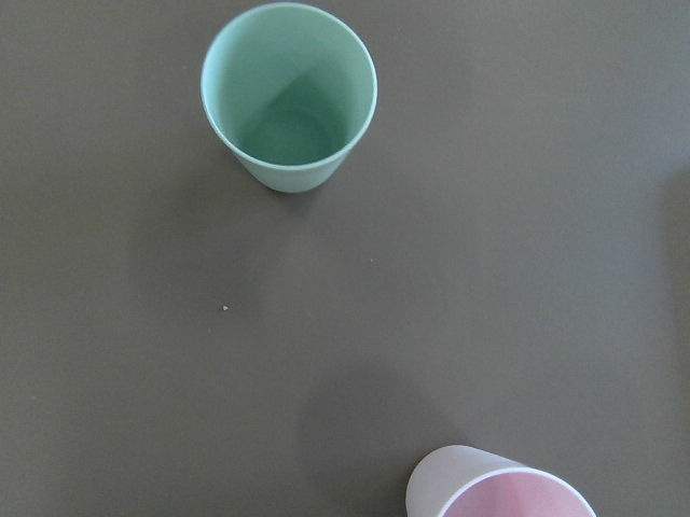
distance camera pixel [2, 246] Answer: 27.3 centimeters.
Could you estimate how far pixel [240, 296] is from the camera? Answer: 28.2 centimeters.
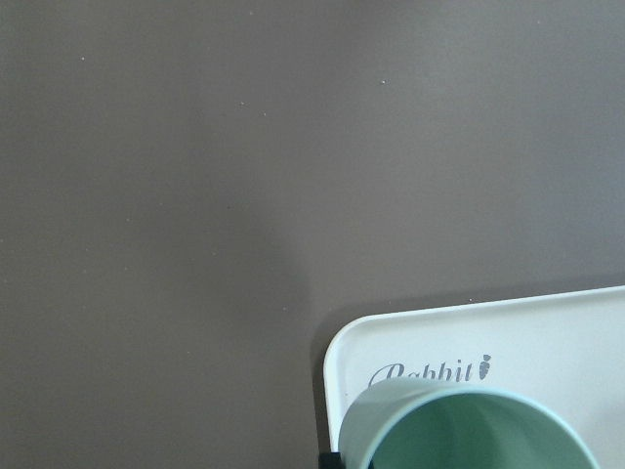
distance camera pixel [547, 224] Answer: 32.7 centimeters.
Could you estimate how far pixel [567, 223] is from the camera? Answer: 32.8 centimeters.
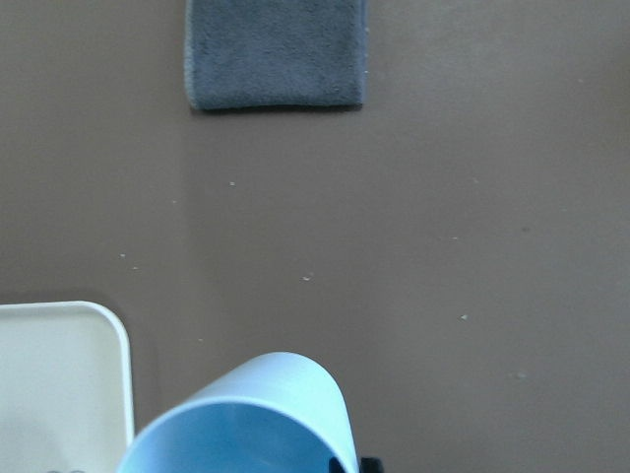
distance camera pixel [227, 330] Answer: 31.7 centimeters.
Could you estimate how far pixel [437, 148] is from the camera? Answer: 30.3 centimeters.
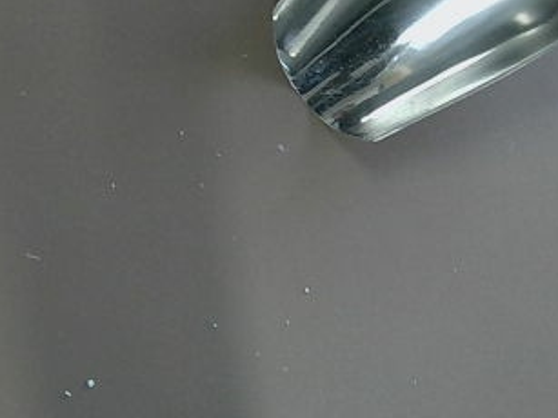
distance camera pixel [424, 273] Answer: 36.6 centimeters.
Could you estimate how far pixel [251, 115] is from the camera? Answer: 36.7 centimeters.
